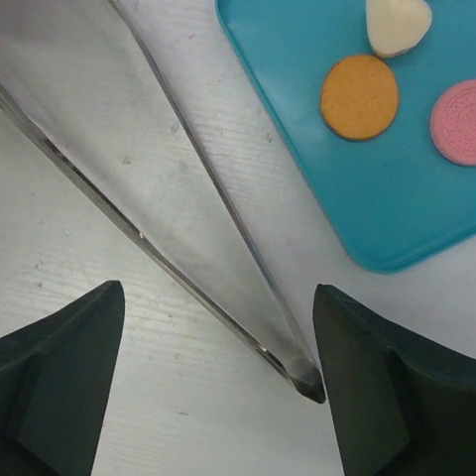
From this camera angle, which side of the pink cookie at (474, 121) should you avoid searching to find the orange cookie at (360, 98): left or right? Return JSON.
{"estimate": "right"}
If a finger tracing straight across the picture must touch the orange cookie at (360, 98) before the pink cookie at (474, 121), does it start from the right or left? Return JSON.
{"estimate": "left"}
